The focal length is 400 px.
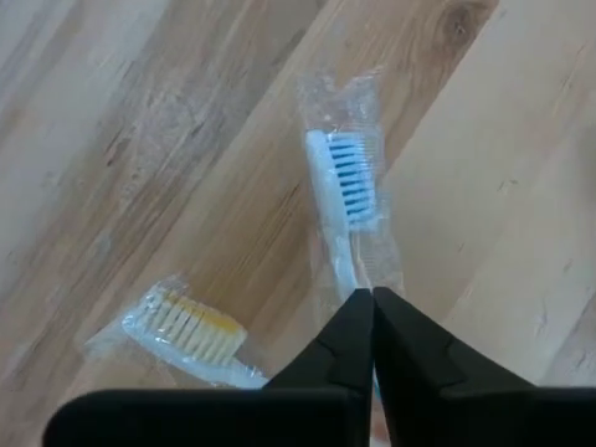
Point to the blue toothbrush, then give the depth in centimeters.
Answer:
(344, 212), 11.6 centimeters

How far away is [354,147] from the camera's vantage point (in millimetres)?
117

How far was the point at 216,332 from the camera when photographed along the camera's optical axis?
117mm

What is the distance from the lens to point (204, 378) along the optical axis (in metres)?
0.119

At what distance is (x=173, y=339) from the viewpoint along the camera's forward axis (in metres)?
0.115

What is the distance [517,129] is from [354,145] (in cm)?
6.0

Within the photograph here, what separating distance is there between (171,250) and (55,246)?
0.105ft

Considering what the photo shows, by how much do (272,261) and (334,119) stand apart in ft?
0.158

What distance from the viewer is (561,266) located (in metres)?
0.133

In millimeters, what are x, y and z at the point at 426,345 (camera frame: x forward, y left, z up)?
(70, -23, -22)

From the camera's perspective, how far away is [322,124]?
0.409 ft

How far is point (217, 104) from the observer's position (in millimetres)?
122

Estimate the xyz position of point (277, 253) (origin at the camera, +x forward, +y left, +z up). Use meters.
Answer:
(0.127, 0.006, -0.010)

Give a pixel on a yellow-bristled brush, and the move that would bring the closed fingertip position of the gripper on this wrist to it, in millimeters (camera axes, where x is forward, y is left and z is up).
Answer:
(191, 325), offset (8, 51, -9)

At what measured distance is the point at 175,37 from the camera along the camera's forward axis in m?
0.119
